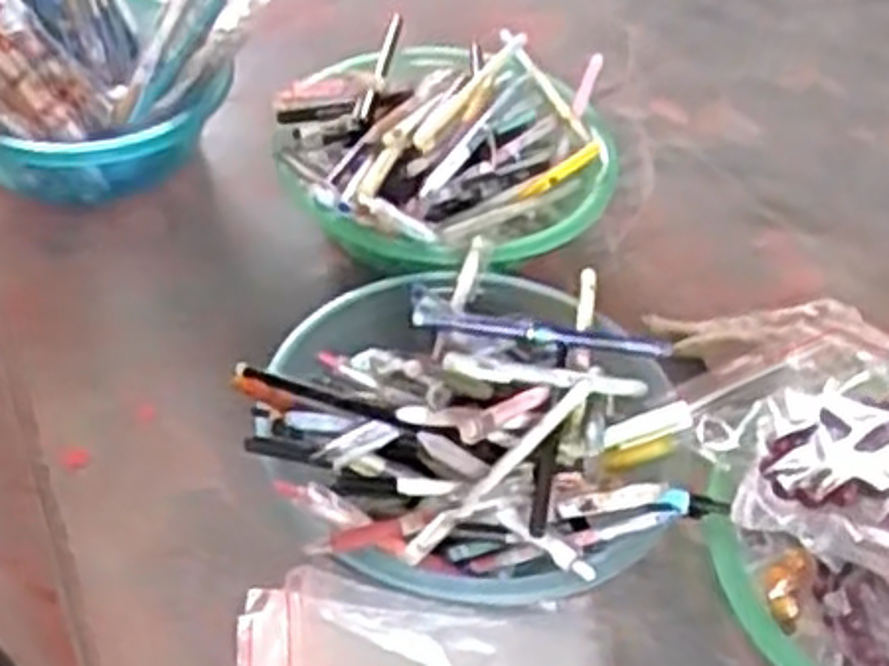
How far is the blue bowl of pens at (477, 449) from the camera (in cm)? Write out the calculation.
Opposite edges: (236, 368), (696, 368)
True span ≈ 26.0 cm
Span in the image = 696 - 236 = 460 px
Focal length ≈ 1200 px
Depth = focal length · true span / span in the image = 1200 · 26.0 / 460 = 67.8 cm
